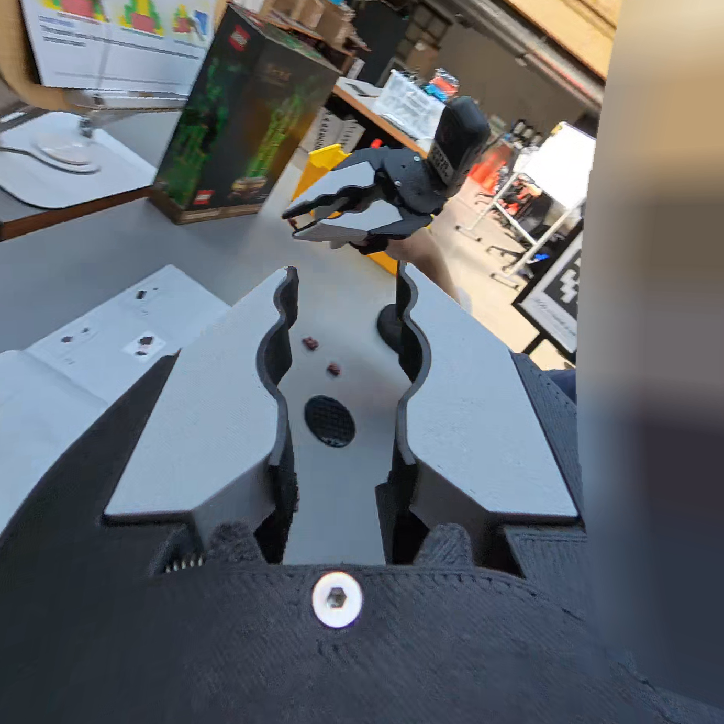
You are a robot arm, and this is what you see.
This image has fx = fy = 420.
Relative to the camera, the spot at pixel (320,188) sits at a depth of 35 centimeters.
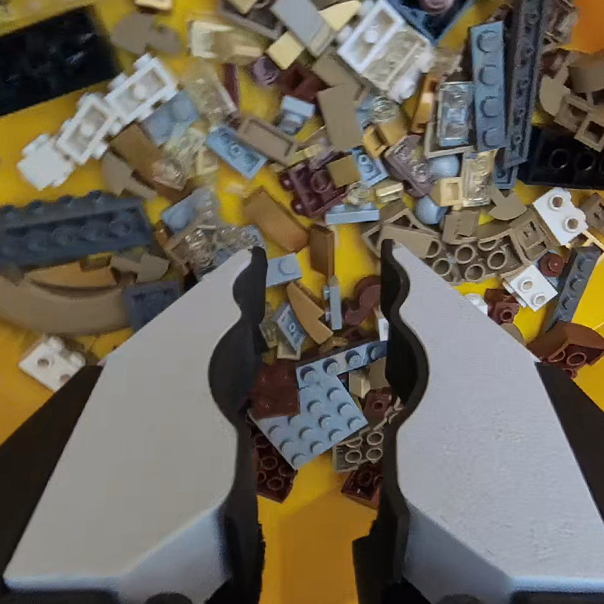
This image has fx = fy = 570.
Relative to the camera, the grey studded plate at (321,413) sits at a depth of 20 centimeters.
